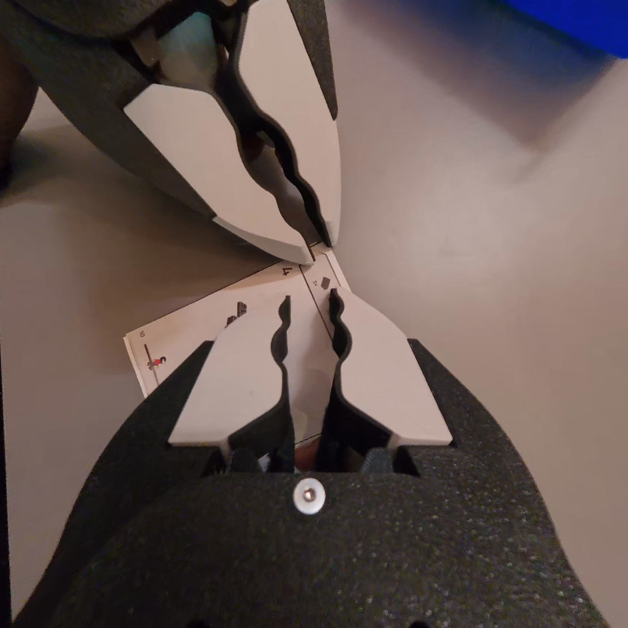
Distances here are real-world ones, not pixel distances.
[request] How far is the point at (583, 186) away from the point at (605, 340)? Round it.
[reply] 0.08 metres
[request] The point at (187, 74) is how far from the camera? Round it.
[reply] 0.10 metres
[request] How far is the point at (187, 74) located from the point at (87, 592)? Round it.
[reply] 0.15 metres
